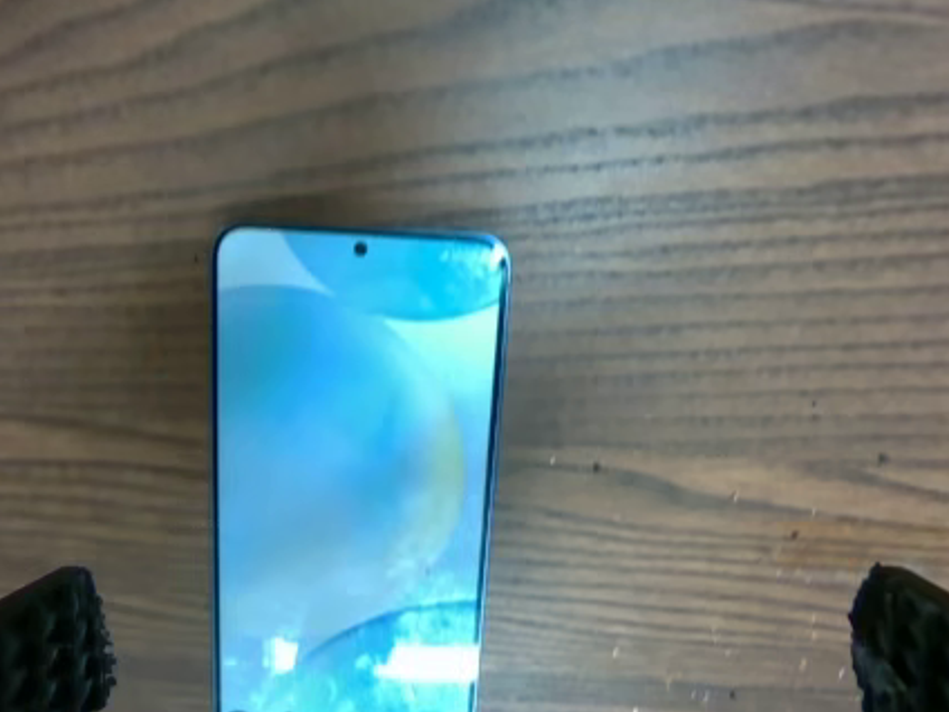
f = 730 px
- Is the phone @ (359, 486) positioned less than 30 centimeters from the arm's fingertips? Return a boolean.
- true
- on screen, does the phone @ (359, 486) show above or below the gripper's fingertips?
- above
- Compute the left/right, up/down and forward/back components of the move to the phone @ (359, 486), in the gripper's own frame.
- 2.5 centimeters left; 4.7 centimeters down; 9.0 centimeters forward
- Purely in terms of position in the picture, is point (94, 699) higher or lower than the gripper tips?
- lower
